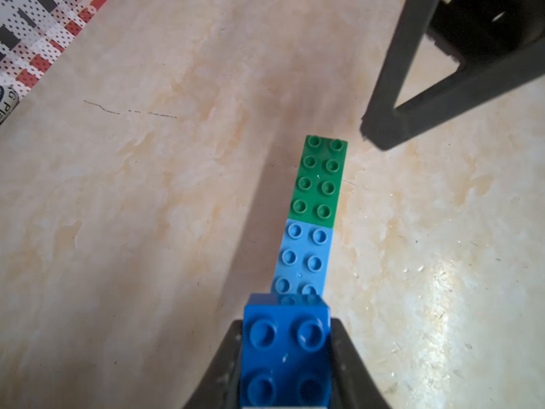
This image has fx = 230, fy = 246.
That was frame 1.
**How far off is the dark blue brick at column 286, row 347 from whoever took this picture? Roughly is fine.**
Approx. 8 cm

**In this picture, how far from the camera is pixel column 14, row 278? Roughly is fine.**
Approx. 25 cm

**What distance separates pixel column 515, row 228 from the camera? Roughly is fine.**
Approx. 20 cm

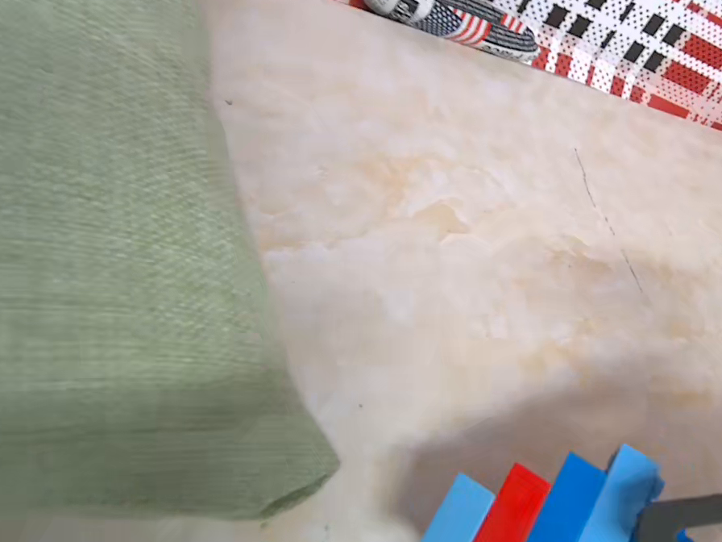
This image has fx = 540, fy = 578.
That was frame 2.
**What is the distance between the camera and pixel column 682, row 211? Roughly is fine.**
Approx. 47 cm

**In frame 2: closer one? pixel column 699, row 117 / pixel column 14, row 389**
Pixel column 14, row 389

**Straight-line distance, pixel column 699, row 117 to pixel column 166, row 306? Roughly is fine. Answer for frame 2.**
Approx. 69 cm

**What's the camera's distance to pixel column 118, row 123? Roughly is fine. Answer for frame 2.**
Approx. 17 cm

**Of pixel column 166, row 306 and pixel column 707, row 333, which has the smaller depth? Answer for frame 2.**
Pixel column 166, row 306

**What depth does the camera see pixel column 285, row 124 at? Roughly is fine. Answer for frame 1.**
Approx. 27 cm

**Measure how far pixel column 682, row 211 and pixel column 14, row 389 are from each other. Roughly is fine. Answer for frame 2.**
Approx. 51 cm

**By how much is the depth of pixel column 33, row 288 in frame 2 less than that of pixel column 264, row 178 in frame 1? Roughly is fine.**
11 cm

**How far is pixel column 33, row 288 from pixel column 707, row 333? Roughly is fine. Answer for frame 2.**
Approx. 43 cm

